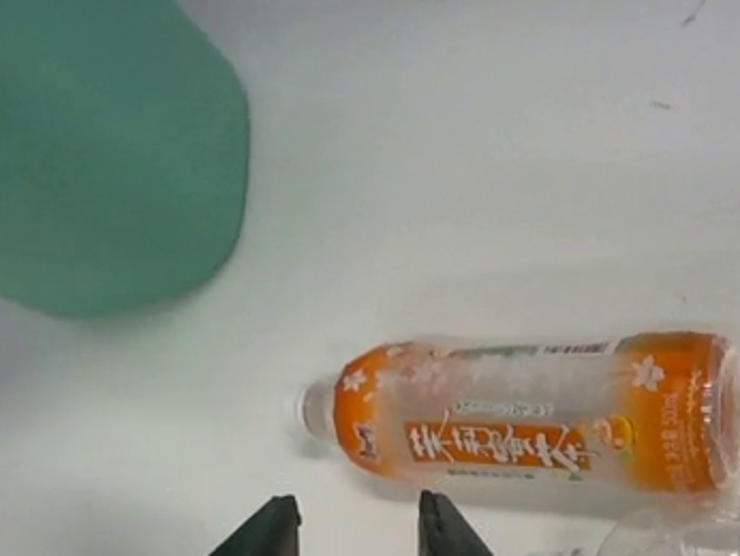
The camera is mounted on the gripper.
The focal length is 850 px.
> In this view, is the orange bottle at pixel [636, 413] located to the left of the fingertips?
No
> Does a 21 cm forward stroke of the gripper leave the fingertips short of the orange bottle?
No
